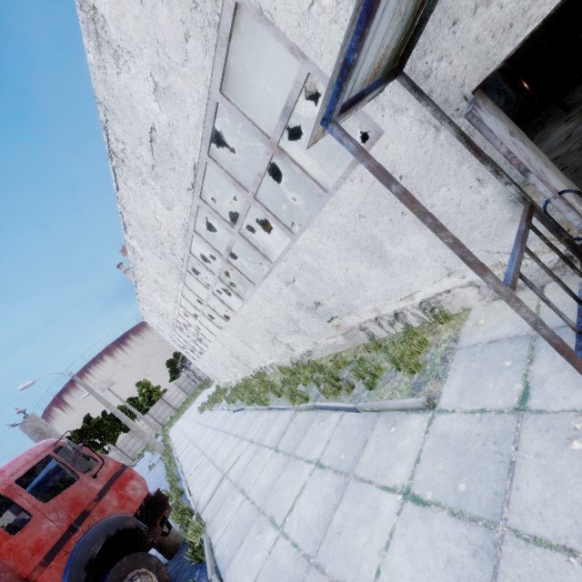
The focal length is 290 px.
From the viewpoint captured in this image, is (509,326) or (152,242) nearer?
(509,326)

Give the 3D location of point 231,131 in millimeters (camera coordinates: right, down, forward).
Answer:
(-2018, -5407, 9859)

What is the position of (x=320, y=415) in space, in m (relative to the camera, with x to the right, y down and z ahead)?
(0.60, 2.51, 5.88)

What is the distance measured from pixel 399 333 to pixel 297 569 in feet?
12.9

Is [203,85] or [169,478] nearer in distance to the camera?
[203,85]

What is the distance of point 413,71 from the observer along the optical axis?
2918mm

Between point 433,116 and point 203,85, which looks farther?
point 203,85

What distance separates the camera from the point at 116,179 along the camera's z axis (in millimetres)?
8320

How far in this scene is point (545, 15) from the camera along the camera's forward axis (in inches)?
88.2

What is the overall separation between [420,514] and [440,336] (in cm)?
253

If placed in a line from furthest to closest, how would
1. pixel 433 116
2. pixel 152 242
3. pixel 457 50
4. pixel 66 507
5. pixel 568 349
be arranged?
pixel 152 242, pixel 66 507, pixel 433 116, pixel 457 50, pixel 568 349

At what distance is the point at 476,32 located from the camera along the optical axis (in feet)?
8.20

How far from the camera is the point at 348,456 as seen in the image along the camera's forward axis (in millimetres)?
4211

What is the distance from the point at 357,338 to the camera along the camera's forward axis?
6.77 m

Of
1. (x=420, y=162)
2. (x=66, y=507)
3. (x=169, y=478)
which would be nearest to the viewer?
(x=420, y=162)

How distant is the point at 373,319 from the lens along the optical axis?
5.96 m

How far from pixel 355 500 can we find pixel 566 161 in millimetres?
6519

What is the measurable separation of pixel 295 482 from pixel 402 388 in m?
2.38

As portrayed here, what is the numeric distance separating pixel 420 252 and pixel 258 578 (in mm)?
4980

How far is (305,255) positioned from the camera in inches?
230

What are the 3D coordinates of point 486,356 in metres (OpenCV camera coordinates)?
(2.34, 0.79, 3.49)

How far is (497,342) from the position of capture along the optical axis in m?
3.51

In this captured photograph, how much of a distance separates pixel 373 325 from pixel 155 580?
19.6 ft
